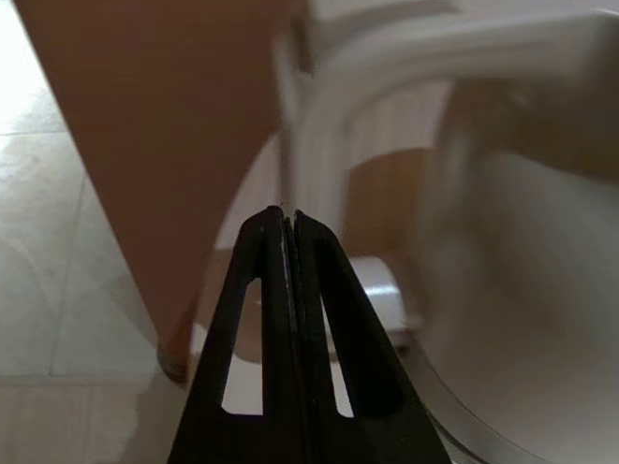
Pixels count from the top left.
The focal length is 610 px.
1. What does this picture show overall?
Two black fingers point toward a blurry white curved object, with a flat brown panel and a pale floor to the left.
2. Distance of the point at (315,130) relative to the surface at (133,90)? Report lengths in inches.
17.5
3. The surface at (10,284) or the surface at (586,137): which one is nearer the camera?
surface at (586,137)
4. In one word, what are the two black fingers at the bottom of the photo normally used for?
Gripping
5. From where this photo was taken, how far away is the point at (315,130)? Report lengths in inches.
5.0
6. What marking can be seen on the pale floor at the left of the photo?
Straight lines between tiles
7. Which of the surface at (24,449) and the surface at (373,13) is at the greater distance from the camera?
surface at (24,449)
